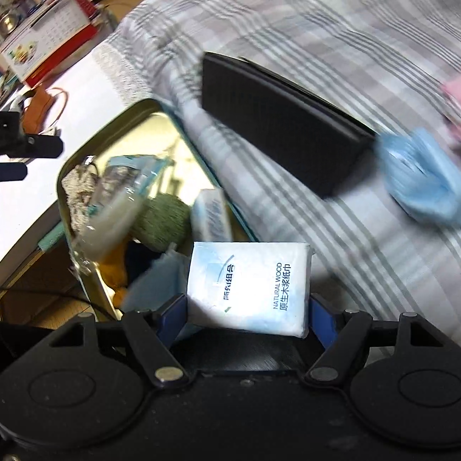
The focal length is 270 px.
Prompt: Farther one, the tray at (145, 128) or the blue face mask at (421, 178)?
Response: The tray

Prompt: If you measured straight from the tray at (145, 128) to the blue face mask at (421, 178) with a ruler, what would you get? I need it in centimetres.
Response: 34.2 cm

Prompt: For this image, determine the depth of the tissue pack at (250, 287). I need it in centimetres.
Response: 12.5 cm

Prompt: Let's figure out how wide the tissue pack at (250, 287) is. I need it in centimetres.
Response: 4.3 cm

